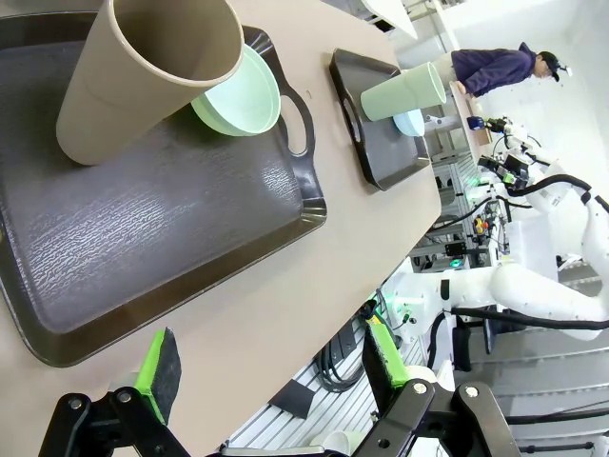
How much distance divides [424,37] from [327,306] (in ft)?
12.998

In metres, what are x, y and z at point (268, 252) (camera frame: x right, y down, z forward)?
(-0.031, 0.018, 0.371)

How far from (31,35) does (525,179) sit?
104.1 centimetres

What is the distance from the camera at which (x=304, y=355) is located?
43.6 cm

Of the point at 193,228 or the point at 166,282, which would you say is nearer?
the point at 166,282

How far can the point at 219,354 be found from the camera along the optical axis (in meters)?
0.336

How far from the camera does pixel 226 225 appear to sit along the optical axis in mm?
362

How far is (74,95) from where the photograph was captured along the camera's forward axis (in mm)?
171

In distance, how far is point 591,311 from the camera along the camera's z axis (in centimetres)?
58.7

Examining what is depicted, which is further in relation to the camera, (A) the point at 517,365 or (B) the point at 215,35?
(A) the point at 517,365

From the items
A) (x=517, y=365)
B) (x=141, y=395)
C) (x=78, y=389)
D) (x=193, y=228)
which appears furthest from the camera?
(x=517, y=365)

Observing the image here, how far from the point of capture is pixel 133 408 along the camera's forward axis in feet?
0.293

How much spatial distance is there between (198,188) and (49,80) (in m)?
0.186

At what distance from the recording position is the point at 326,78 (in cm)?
58.6

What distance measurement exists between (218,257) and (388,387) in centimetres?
26.8

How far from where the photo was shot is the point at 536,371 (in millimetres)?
2833

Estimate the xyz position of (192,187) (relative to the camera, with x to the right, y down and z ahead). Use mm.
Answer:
(-105, -49, 332)

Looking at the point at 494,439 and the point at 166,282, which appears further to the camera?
the point at 166,282

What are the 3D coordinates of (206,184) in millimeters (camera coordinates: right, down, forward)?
(-95, -53, 346)

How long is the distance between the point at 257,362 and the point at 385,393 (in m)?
0.292

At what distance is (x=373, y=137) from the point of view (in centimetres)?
67.7

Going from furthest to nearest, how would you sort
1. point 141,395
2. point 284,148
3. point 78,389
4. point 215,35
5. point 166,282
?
point 284,148
point 166,282
point 78,389
point 215,35
point 141,395

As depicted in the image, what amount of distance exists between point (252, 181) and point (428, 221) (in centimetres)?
63.7
